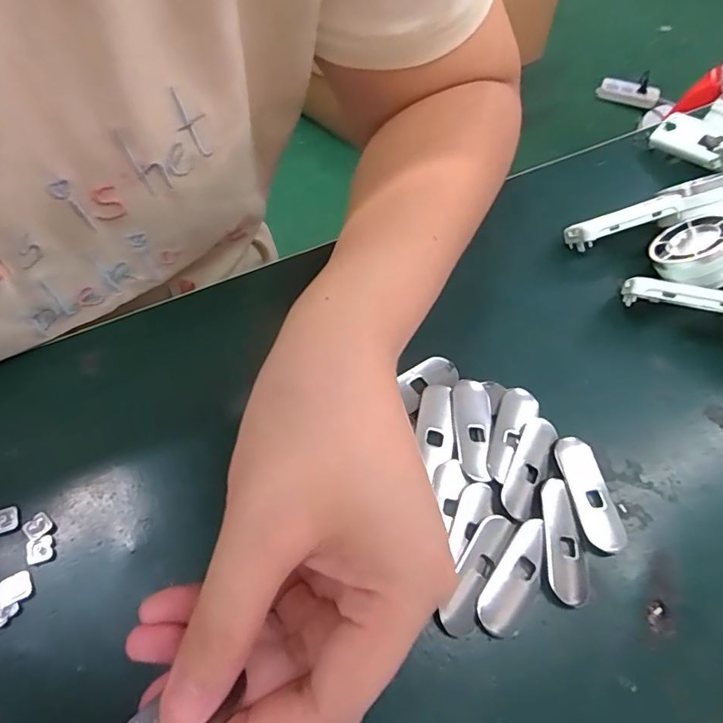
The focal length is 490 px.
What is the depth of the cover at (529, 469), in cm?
22.4
